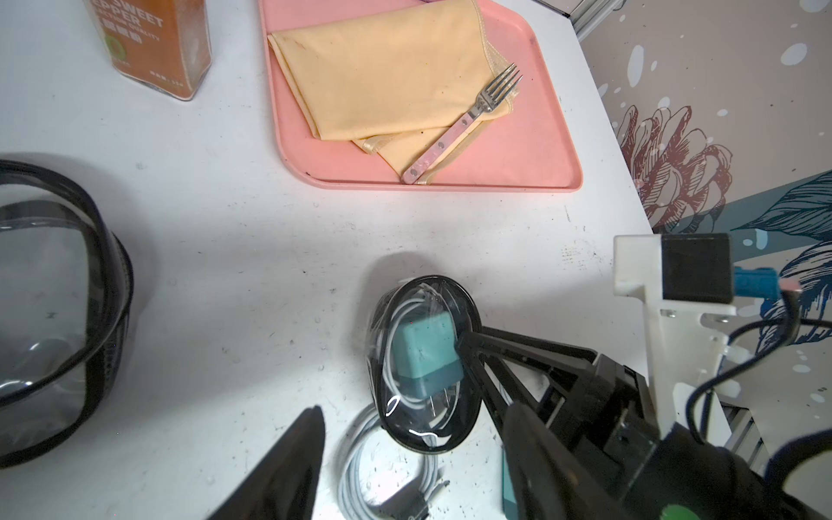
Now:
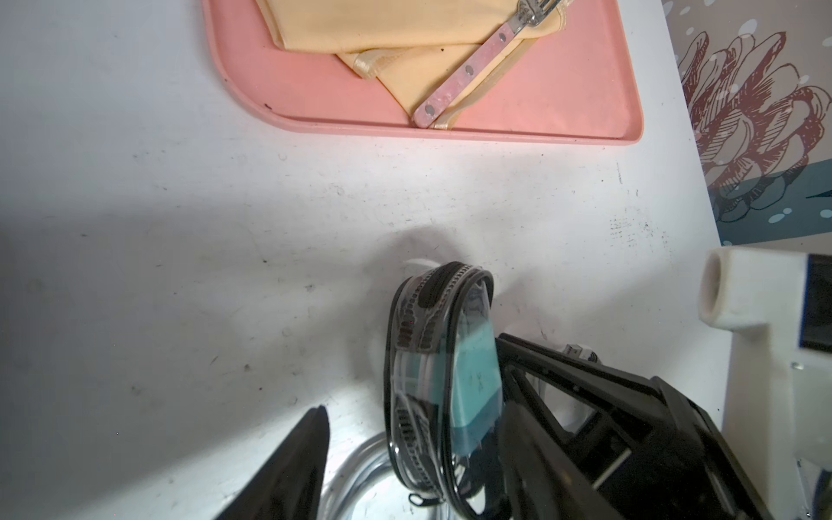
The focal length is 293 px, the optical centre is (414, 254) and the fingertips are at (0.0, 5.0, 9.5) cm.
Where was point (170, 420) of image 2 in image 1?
[243, 372]
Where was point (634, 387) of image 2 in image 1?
[569, 353]
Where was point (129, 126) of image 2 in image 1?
[226, 188]
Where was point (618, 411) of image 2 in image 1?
[554, 370]
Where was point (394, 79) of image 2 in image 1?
[389, 153]
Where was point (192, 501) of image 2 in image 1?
[255, 429]
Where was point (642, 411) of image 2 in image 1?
[570, 366]
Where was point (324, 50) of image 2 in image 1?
[344, 139]
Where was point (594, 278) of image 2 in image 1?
[550, 294]
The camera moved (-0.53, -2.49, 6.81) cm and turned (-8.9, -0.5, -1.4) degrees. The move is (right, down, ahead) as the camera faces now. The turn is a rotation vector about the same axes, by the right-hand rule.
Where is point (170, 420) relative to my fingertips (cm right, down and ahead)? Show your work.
Match in image 1: (243, 372)
Lens distortion: small
Without the rotation = (243, 372) rotated by (8.9, 0.5, 1.4) degrees = (252, 318)
Shift in y = 318 - 420 = -102 px
Pixels from centre = 318 - 254 = 64 px
Depth = (focal length · move down - pixels from centre · move ahead) / shift = (293 · (-2.49) - 64 · 6.81) / (-102) = (-729.57 - 435.84) / (-102) = -1165.41 / (-102) = 11.4 cm
Right of the camera ≈ -9.5 cm
Down from the camera ≈ 6.0 cm
Offset = (right, down, depth) - fingertips = (-9.5, 6.0, 11.4) - (0.0, 5.0, 9.5) = (-9.5, 1.0, 1.9) cm
Between the fingers? no
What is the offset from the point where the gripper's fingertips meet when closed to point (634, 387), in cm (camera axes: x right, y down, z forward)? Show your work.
Match in image 1: (569, 353)
Lens distortion: small
Without the rotation = (569, 353) rotated by (8.9, 0.5, 1.4) degrees = (564, 308)
Shift in y = 308 - 387 = -79 px
Pixels from centre = 308 - 254 = 54 px
Depth = (focal length · move down - pixels from centre · move ahead) / shift = (293 · (-2.49) - 54 · 6.81) / (-79) = (-729.57 - 367.74) / (-79) = -1097.31 / (-79) = 13.9 cm
Right of the camera ≈ 10.5 cm
Down from the camera ≈ 5.9 cm
Offset = (right, down, depth) - fingertips = (10.5, 5.9, 13.9) - (0.0, 5.0, 9.5) = (10.5, 0.9, 4.4) cm
Between the fingers? no
